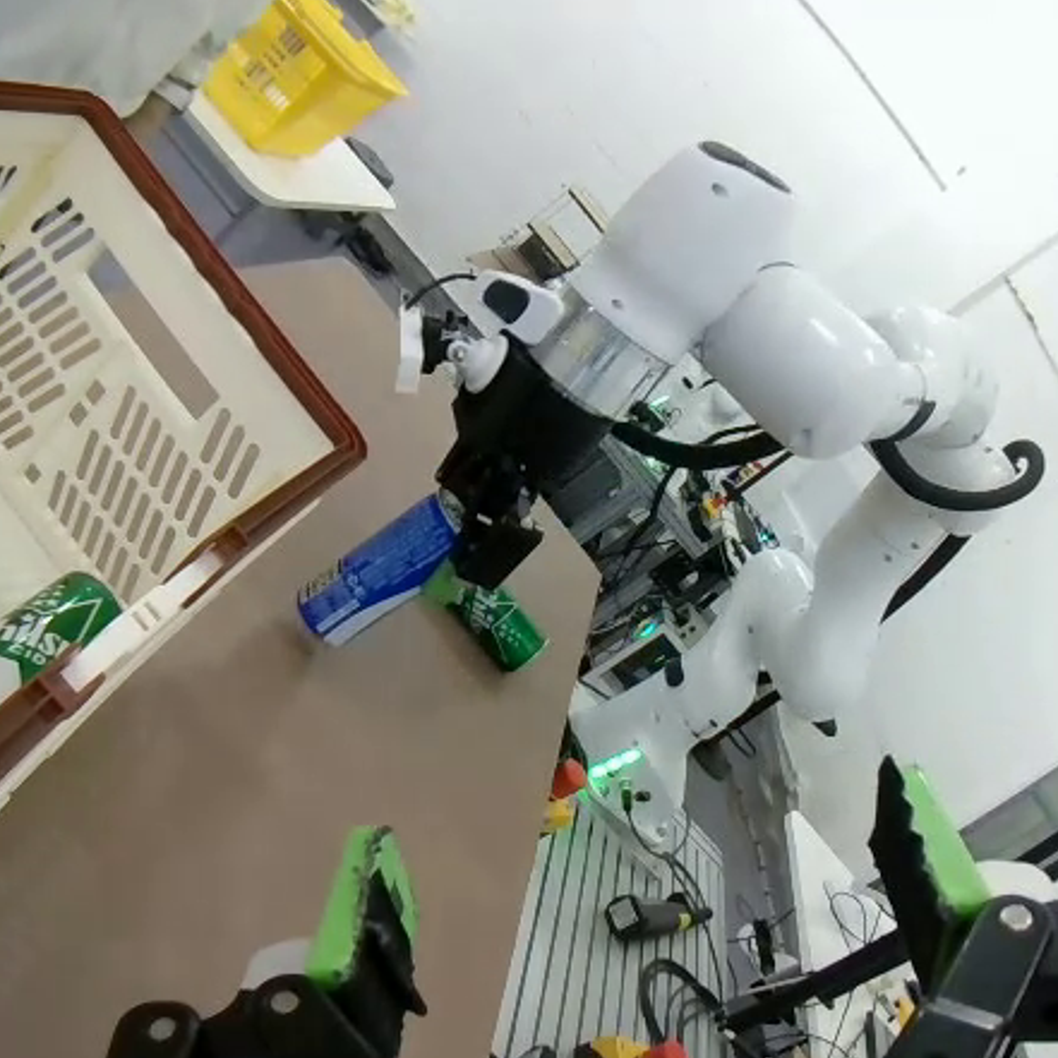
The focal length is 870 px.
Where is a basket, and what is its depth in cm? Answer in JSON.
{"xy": [8, 442], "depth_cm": 42.0}
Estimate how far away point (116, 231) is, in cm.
36.7
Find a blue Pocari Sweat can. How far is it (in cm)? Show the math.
Location: (382, 574)
Opposite edges: (364, 540), (406, 599)
Apparent size = √((406 − 364)² + (599 − 540)²) = 72 px
Real size ≈ 5.0 cm
Distance from the camera = focal length × real size / apparent size = 870 × 5.0 / 72 = 60.4 cm
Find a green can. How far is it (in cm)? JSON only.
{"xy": [493, 617], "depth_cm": 82.7}
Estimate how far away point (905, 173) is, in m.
3.829
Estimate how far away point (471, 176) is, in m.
4.110
